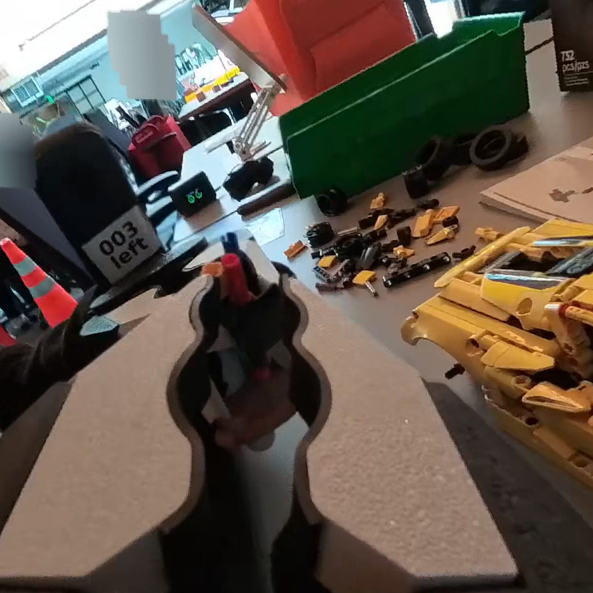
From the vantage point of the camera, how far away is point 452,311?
28.0 cm

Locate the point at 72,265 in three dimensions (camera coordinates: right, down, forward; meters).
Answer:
(-0.524, -0.067, 1.150)

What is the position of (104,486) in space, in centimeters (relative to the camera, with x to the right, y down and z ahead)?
(-2.8, 2.8, 7.1)

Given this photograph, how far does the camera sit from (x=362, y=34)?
3.718ft

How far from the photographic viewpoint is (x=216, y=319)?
12.9 centimetres

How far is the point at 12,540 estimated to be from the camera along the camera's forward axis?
0.062 m

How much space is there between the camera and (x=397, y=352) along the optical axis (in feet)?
1.151

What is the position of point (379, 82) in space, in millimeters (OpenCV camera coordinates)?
(116, -309, 793)

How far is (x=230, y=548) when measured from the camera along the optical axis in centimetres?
24.3

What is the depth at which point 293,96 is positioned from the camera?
1210 mm

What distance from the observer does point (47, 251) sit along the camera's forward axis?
1118mm

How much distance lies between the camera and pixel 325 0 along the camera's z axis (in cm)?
108.6
